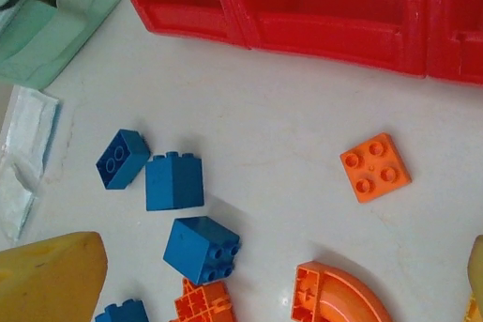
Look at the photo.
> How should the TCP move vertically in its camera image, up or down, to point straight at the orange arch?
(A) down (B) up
A
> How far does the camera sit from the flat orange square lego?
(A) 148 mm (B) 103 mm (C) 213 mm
C
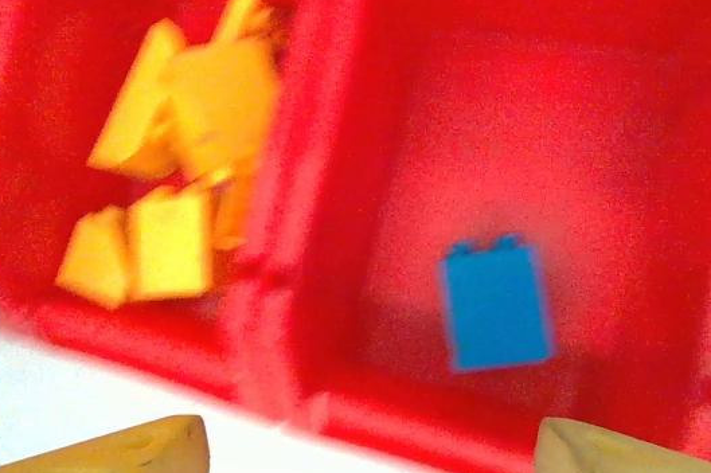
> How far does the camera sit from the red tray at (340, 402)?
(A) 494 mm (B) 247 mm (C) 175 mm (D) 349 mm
C
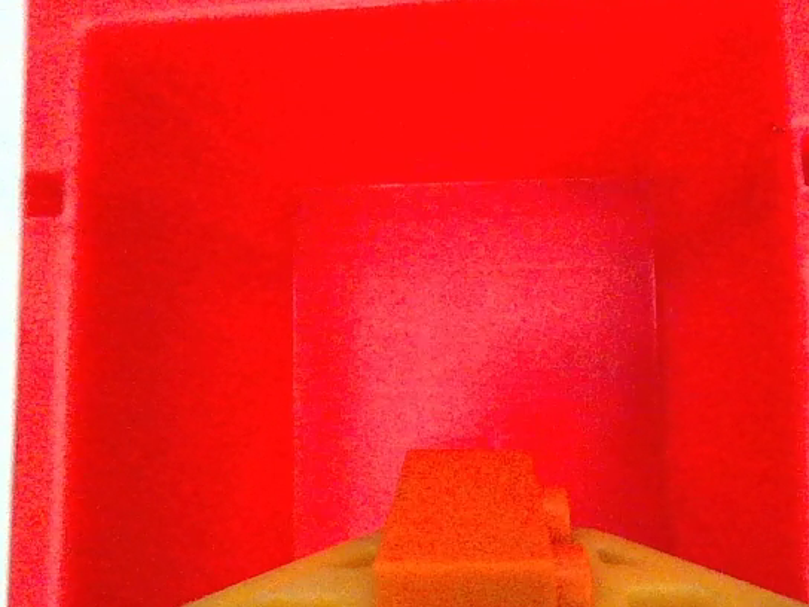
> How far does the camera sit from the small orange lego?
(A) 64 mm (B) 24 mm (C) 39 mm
A
